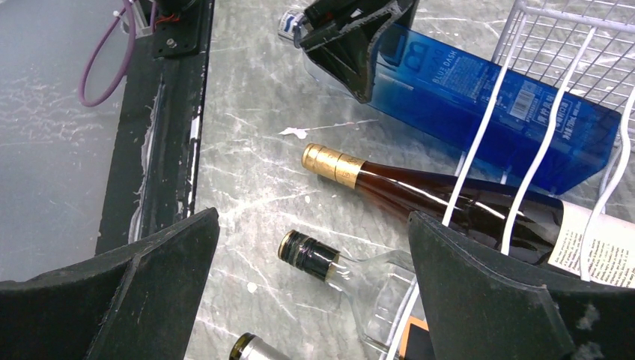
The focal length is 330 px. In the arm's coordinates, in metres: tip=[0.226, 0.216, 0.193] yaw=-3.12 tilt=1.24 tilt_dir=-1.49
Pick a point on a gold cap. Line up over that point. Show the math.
Gold cap: at (329, 163)
Where the gripper would land: (346, 257)
Offset right in the image ≈ -0.014 m
Offset up in the image ≈ 0.090 m
Image right, in the arm's axes = (cos(yaw), sin(yaw)) = (cos(-3.12), sin(-3.12)) = (-1.000, -0.022)
Image up, in the arm's axes = (-sin(yaw), cos(yaw)) = (0.022, -1.000)
Move = offset right · image right + offset up · image up = -0.014 · (-1.000, -0.022) + 0.090 · (0.022, -1.000) = (0.016, -0.090) m
Target = tip + move = (0.226, 0.216) + (0.016, -0.090) = (0.242, 0.126) m
Distance to move = √(0.016² + (-0.090)²) = 0.091 m
Lined up before moving (within 0.02 m)? 0.091 ≥ 0.02, so no
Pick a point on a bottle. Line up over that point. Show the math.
Bottle: at (433, 80)
Where the gripper would land: (346, 257)
Offset right in the image ≈ 0.082 m
Offset up in the image ≈ 0.137 m
Image right, in the arm's axes = (cos(yaw), sin(yaw)) = (cos(-3.12), sin(-3.12)) = (-1.000, -0.022)
Image up, in the arm's axes = (-sin(yaw), cos(yaw)) = (0.022, -1.000)
Move = offset right · image right + offset up · image up = 0.082 · (-1.000, -0.022) + 0.137 · (0.022, -1.000) = (-0.079, -0.139) m
Target = tip + move = (0.226, 0.216) + (-0.079, -0.139) = (0.147, 0.077) m
Distance to move = √((-0.079)² + (-0.139)²) = 0.160 m
Lined up before moving (within 0.02 m)? 0.160 ≥ 0.02, so no
